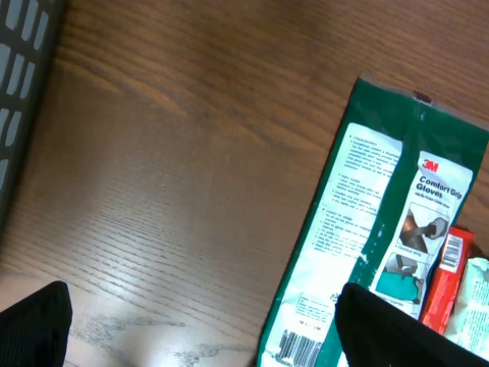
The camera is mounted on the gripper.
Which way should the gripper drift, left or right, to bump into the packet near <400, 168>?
Right.
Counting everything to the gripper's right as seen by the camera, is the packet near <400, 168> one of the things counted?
Yes.
